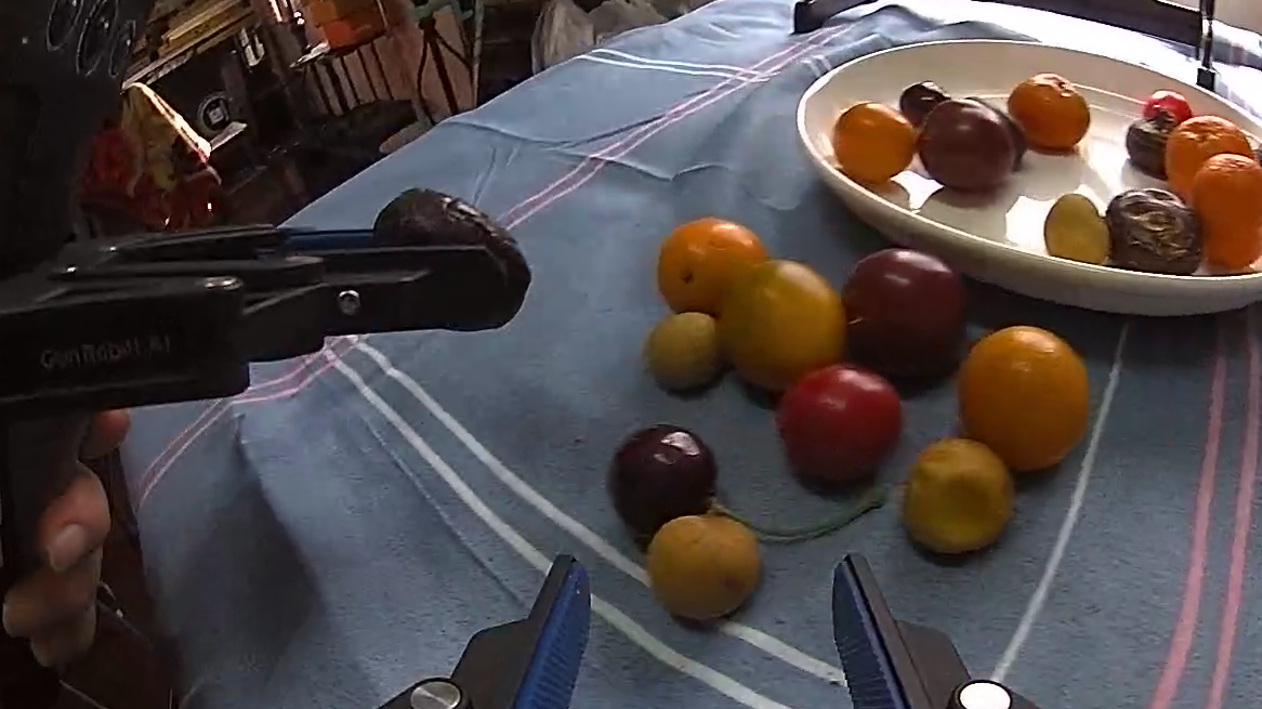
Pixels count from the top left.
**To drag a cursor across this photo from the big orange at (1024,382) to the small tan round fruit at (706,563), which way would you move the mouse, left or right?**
left

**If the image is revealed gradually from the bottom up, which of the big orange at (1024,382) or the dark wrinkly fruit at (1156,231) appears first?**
the big orange

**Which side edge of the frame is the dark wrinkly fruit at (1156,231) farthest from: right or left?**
left

